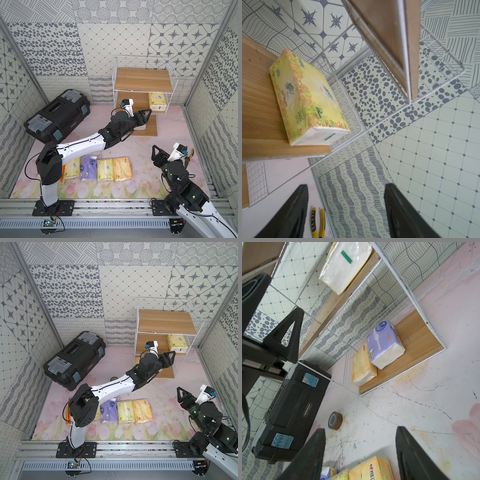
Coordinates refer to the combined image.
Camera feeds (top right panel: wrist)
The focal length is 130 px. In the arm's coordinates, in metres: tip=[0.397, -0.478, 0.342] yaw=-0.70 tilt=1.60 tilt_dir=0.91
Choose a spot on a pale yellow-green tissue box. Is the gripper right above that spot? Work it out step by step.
Pale yellow-green tissue box: pixel (306, 98)
Spot straight below the gripper: (285, 228)
Offset right in the picture: about -0.059 m (measured in the arm's xy plane; from this camera angle, the point appears right of the landing spot)
Offset up in the picture: about 0.087 m
Picture right, in the arm's axes = (cos(yaw), sin(yaw)) = (cos(-0.70), sin(-0.70)) = (0.765, -0.644)
Picture up, in the arm's axes = (-sin(yaw), cos(yaw)) = (0.644, 0.765)
Move = offset right * picture right + offset up * picture up = -0.059 * (0.765, -0.644) + 0.087 * (0.644, 0.765) = (0.011, 0.105) m
Goal = tip + move = (0.397, -0.478) + (0.011, 0.105) = (0.408, -0.373) m
Distance to move = sqrt(0.011^2 + 0.105^2) = 0.106 m
Lined up (within 0.02 m)? 0.106 >= 0.02, so no
